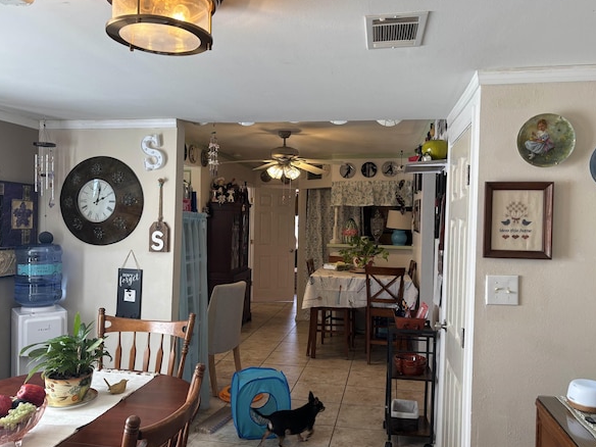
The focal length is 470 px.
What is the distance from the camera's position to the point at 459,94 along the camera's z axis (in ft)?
7.80

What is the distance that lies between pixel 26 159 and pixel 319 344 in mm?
3691

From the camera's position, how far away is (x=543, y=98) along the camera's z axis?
1.97 meters

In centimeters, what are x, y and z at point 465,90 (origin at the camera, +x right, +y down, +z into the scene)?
(81, -64, 227)

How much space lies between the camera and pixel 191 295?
11.6 ft

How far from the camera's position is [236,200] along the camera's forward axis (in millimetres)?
6264

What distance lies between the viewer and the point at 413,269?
17.4 ft

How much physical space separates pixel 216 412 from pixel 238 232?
313 cm

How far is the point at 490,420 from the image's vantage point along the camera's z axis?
78.7 inches

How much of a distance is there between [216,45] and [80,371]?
1342 mm

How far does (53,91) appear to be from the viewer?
2.49m

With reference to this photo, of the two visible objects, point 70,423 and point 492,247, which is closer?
point 70,423

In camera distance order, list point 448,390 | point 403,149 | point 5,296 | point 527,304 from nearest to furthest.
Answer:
point 527,304, point 448,390, point 5,296, point 403,149

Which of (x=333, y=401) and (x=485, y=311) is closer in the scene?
(x=485, y=311)

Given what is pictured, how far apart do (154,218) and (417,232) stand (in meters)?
3.00

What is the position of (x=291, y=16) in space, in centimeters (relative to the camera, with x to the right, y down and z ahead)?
(-2, -66, 152)

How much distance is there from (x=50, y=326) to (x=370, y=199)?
165 inches

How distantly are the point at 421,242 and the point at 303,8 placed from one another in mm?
3532

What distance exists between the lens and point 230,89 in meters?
2.38

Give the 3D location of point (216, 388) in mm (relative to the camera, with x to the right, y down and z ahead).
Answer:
(-663, 1347, 3818)

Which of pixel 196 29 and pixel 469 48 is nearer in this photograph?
pixel 196 29

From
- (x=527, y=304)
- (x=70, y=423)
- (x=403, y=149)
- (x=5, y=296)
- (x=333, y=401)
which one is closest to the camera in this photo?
(x=70, y=423)

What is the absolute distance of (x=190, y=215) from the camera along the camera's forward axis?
11.6 ft
